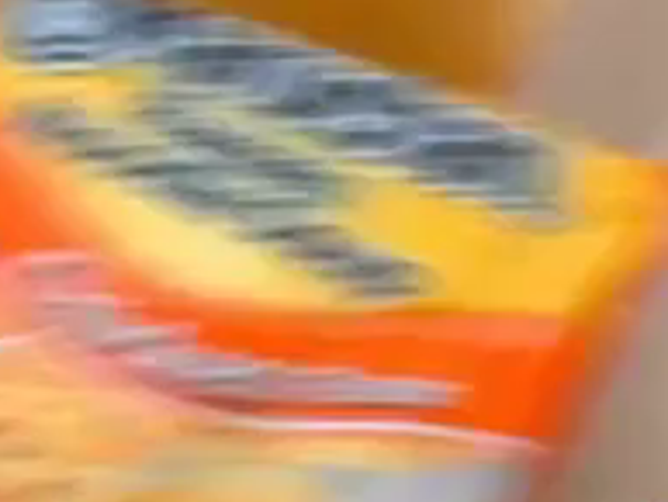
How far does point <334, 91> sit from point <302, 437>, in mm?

59

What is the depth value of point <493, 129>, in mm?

188

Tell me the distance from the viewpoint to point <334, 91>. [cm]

19.0

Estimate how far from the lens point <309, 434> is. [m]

0.163

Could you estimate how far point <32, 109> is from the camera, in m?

0.186

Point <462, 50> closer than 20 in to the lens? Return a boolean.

True

